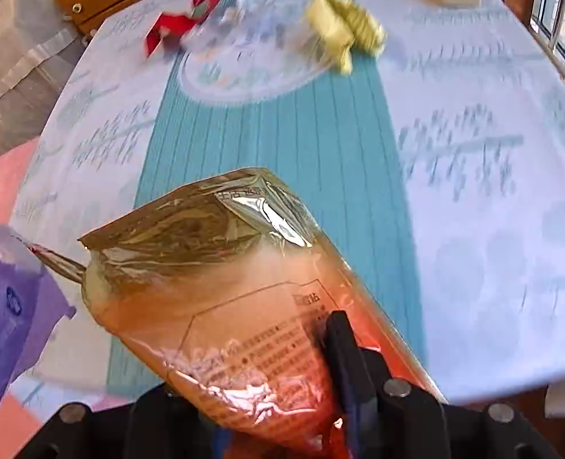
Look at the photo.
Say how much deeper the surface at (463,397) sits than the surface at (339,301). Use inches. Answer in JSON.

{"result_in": 2.5}

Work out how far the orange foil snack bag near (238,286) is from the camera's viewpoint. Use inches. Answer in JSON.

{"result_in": 3.5}

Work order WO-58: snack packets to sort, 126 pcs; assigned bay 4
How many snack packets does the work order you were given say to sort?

126 pcs

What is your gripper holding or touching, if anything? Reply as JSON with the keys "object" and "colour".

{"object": "shiny packet", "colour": "orange and gold"}

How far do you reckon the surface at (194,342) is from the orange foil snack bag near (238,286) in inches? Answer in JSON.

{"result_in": 0.8}

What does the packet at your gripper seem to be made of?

It seems to be made of thin, shiny plastic or foil film.

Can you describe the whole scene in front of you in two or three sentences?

I'm looking down at a table covered with a pale patterned cloth that has a teal striped band running along its middle. A shiny orange and gold packet is close to me at my gripper, with part of something purple at the left edge. Some red, clear and yellow crinkled items lie at the far end of the table.

